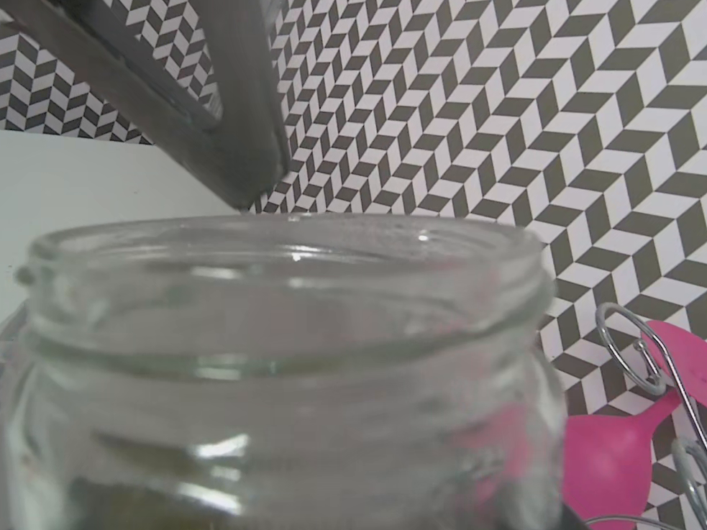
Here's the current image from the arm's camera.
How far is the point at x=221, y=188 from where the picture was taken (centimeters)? 9.6cm
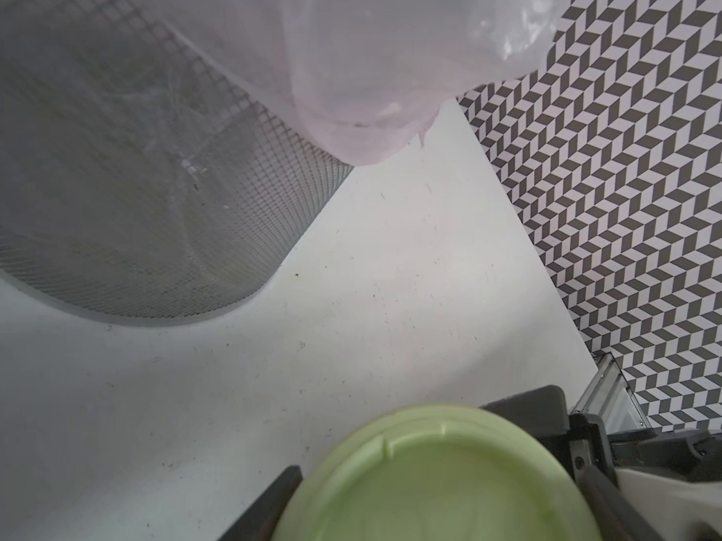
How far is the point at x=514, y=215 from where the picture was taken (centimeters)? 62.8cm
